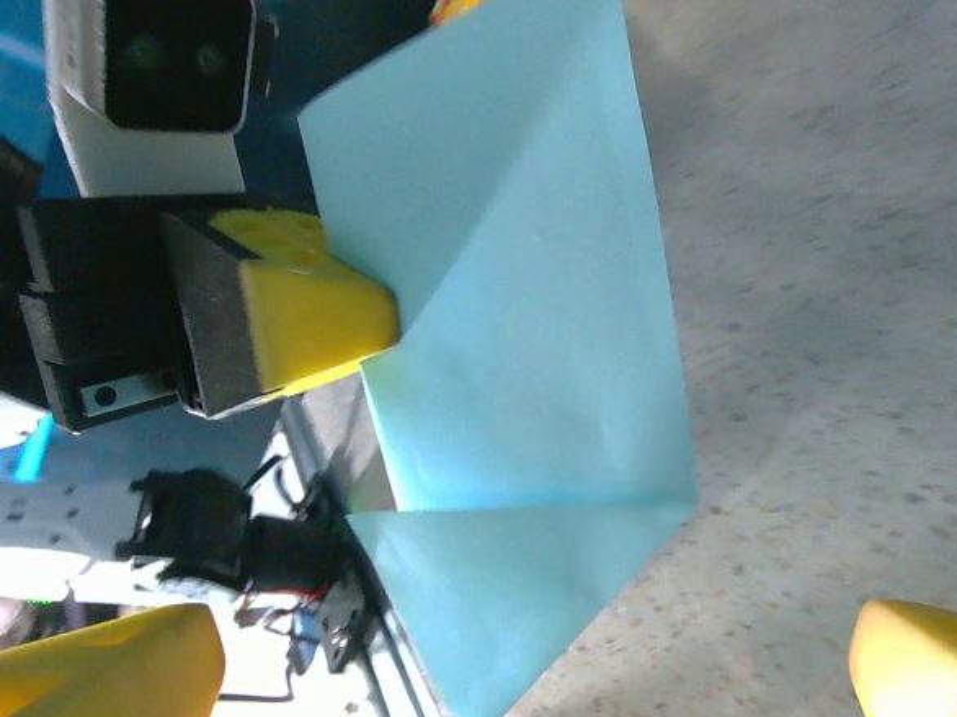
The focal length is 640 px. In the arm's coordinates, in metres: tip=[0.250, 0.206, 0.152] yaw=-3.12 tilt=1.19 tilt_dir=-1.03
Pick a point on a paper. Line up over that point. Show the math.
Paper: pixel (480, 162)
Where the gripper would land: (941, 676)
Error right in the picture ~ -0.007 m
Error up in the picture ~ 0.097 m
Picture right, in the arm's axes = (cos(yaw), sin(yaw)) = (cos(-3.12), sin(-3.12)) = (-1.000, -0.022)
Picture up, in the arm's axes = (-sin(yaw), cos(yaw)) = (0.022, -1.000)
Move = error right * picture right + error up * picture up = -0.007 * (-1.000, -0.022) + 0.097 * (0.022, -1.000) = (0.009, -0.097) m
New position = tip + move = (0.250, 0.206) + (0.009, -0.097) = (0.259, 0.109) m
Length of the move = sqrt(0.009**2 + (-0.097)**2) = 0.097 m
Lined up before moving (within 0.02 m)? 0.097 >= 0.02, so no
